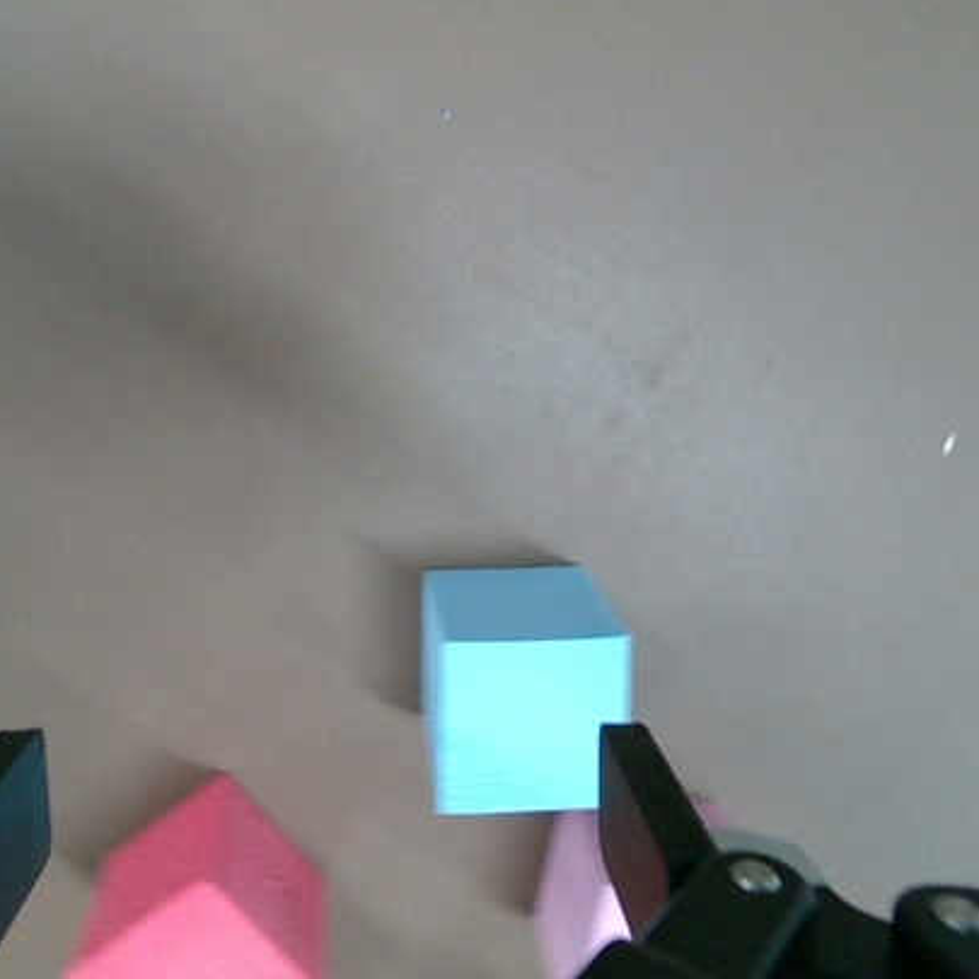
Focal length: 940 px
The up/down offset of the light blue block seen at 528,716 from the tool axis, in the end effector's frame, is 5.3 cm down.
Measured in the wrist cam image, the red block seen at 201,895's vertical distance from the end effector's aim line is 11.5 cm down.
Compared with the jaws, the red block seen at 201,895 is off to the left.
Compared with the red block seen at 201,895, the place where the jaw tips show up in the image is higher.
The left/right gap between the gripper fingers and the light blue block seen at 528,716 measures 5.7 cm to the right.
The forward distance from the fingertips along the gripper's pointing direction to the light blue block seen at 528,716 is 12.3 cm.
